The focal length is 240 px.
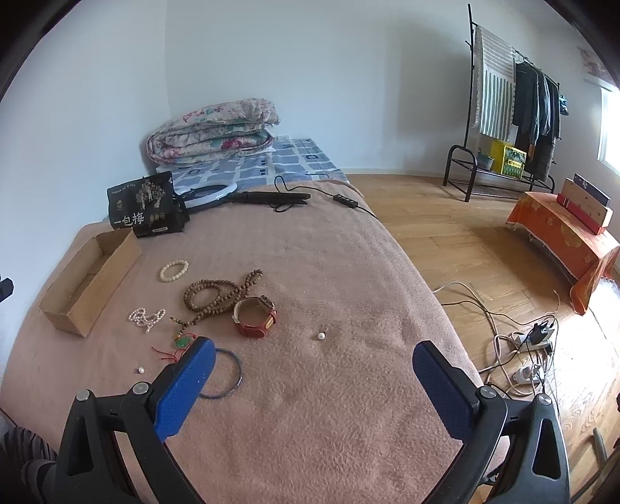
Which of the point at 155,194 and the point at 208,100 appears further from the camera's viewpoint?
the point at 208,100

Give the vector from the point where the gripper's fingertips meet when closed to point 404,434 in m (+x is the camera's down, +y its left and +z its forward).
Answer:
(0.133, -0.095, 0.060)

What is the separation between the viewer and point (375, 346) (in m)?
0.277

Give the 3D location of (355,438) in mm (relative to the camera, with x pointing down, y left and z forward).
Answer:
(168, -43, 192)

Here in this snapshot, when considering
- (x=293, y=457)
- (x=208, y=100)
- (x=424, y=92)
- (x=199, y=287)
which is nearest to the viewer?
(x=293, y=457)

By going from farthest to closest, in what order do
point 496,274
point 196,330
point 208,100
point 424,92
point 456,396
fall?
point 424,92
point 208,100
point 496,274
point 196,330
point 456,396

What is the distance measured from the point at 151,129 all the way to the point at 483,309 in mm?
1916

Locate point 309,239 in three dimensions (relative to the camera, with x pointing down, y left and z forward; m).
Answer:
(-0.058, 0.004, 0.458)

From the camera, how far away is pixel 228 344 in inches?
11.14

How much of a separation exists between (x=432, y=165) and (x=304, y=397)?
2.174 meters

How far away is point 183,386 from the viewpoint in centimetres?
7.6

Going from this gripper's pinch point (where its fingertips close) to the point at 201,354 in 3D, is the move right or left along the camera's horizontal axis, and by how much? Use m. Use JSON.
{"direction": "left", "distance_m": 0.050}

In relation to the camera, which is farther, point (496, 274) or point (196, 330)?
point (496, 274)

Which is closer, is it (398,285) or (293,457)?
(293,457)

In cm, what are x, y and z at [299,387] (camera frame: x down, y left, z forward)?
(12.9, 1.3, 24.0)

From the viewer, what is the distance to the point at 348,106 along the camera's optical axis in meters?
1.436

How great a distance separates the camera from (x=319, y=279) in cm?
37.3

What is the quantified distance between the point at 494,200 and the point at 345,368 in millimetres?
2111

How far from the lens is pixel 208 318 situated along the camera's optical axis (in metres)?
0.315

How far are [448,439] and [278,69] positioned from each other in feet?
6.189

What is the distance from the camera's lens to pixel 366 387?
236mm

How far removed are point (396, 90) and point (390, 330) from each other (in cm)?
188.1

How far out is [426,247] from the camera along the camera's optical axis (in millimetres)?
1003

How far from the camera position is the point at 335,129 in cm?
154.6

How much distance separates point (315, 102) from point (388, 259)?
152.8 cm

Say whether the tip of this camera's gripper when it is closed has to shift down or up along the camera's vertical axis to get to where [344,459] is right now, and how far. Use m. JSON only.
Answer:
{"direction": "down", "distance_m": 0.147}

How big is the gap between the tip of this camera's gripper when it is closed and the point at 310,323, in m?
0.181
